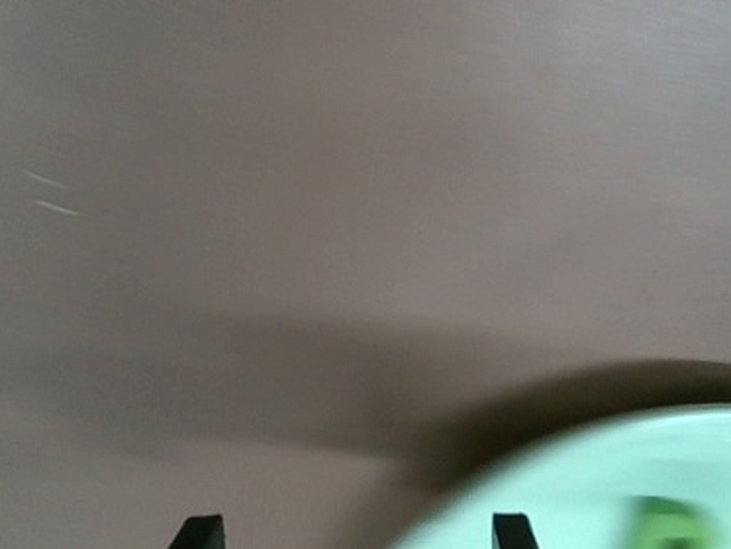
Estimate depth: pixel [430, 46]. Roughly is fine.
17 centimetres
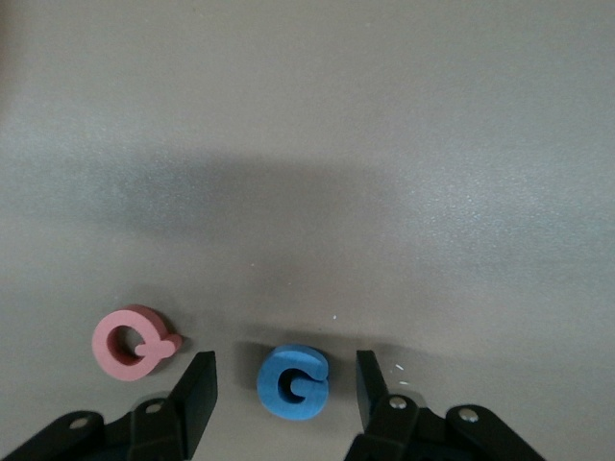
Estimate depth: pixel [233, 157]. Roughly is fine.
16 centimetres
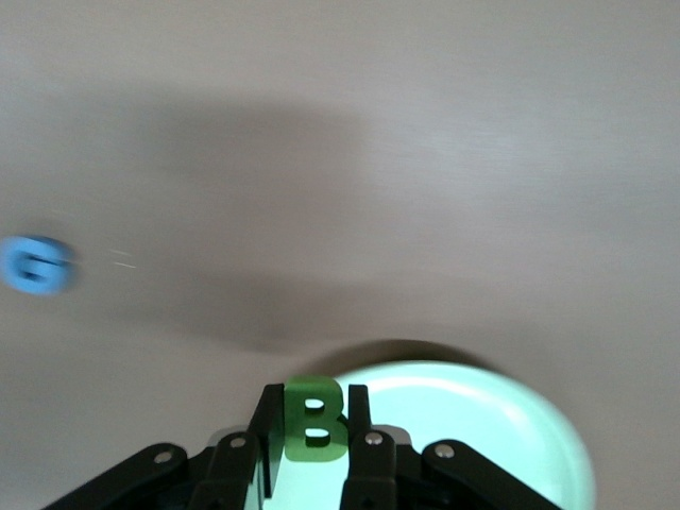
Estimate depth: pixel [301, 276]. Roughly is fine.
22 centimetres
